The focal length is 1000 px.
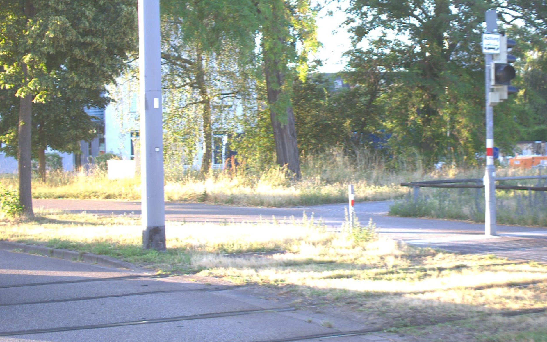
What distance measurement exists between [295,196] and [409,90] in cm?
1141

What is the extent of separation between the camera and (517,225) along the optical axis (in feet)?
63.1

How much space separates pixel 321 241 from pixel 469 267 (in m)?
3.23

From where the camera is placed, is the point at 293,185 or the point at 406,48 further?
the point at 406,48

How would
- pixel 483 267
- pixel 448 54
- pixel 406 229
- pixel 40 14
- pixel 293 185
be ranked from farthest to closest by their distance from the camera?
pixel 448 54
pixel 293 185
pixel 40 14
pixel 406 229
pixel 483 267

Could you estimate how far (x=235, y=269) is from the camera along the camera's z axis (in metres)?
12.7

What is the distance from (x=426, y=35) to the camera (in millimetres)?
32592

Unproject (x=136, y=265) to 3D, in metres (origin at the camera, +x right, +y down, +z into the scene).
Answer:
(-1.84, 1.26, 13.40)

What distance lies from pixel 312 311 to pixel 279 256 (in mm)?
4508

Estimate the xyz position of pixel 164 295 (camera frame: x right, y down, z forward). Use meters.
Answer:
(-1.15, 1.31, 10.54)

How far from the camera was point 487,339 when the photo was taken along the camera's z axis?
311 inches

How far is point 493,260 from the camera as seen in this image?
1403 centimetres

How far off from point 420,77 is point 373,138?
5.99 metres

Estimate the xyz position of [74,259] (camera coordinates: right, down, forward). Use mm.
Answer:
(-2943, 1297, 14714)

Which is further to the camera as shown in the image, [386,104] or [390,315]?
[386,104]

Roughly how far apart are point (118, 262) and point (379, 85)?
25268 millimetres

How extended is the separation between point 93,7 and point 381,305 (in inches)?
448

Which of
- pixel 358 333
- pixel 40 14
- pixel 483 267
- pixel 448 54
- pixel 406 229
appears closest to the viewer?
pixel 358 333

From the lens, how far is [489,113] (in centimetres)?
3774

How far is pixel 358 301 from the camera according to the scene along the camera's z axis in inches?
400

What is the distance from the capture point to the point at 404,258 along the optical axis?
1410 cm

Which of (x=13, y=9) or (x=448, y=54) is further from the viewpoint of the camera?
(x=448, y=54)

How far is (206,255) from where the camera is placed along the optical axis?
550 inches
